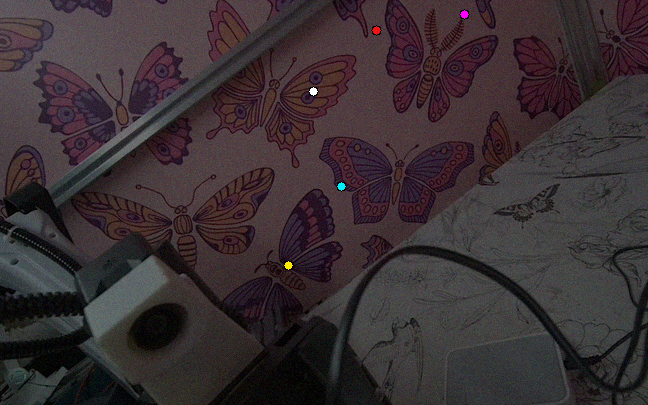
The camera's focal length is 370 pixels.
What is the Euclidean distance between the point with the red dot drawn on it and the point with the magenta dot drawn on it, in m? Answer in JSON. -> {"answer_m": 0.161}
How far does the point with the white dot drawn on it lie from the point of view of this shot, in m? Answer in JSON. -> {"answer_m": 0.639}
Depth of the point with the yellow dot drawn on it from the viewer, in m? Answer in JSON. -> {"answer_m": 0.697}
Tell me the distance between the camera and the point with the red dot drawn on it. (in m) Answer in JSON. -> {"answer_m": 0.635}
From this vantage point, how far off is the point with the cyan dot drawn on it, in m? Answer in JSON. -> {"answer_m": 0.681}
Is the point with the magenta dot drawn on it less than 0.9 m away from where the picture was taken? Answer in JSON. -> {"answer": true}
